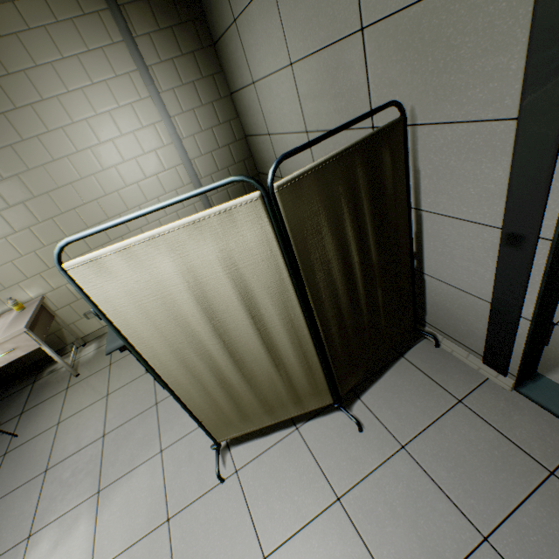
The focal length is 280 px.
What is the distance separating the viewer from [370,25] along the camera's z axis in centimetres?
144

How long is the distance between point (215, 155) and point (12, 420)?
384 cm

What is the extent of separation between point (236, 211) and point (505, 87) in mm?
1156

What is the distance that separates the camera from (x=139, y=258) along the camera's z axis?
1.18 metres

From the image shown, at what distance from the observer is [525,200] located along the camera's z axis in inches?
47.4

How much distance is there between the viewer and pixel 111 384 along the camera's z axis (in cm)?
304

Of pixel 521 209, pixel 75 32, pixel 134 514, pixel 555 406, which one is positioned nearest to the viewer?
pixel 521 209

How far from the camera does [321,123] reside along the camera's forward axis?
218cm

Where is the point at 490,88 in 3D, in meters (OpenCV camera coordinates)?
(0.85, -0.77, 1.13)

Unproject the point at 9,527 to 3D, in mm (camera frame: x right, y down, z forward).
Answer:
(-2036, 1865, 2105)

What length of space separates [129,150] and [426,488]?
13.3ft

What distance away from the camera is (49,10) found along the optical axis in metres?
2.57

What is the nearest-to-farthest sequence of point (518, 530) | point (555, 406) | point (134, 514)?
1. point (518, 530)
2. point (555, 406)
3. point (134, 514)

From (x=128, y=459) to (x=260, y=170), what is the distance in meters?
3.48

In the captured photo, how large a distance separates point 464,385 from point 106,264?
7.47ft

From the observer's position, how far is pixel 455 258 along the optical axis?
1691 millimetres

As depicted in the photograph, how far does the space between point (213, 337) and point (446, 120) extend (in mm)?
1564

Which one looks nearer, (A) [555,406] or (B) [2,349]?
(A) [555,406]

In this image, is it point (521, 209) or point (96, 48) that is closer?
point (521, 209)

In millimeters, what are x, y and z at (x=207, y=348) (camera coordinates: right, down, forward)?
(-386, 372, 1497)

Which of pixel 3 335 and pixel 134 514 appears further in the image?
pixel 3 335

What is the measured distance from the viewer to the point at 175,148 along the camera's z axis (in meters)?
3.40

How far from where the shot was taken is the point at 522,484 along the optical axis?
57.1 inches
